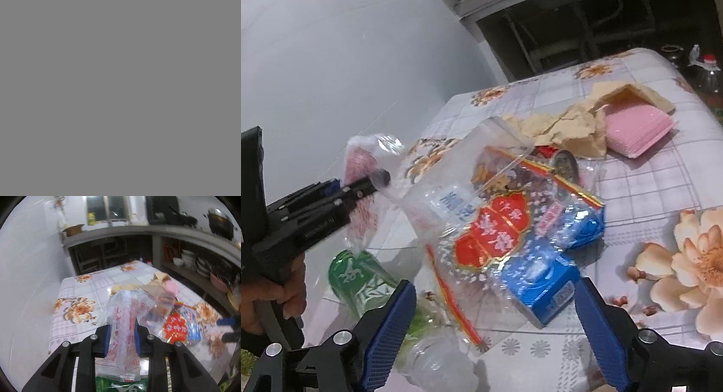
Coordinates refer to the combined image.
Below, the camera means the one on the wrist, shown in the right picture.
> Do you think the surface at (418, 152) or the floral tablecloth at (718, 262) is closer to the camera?
The floral tablecloth at (718, 262).
> Please determine how far apart the red label at (491, 228) and the blue carton at (542, 283) are.
0.065 meters.
> Tell me the distance from the camera to the wrapper at (362, 159).
0.225 meters.
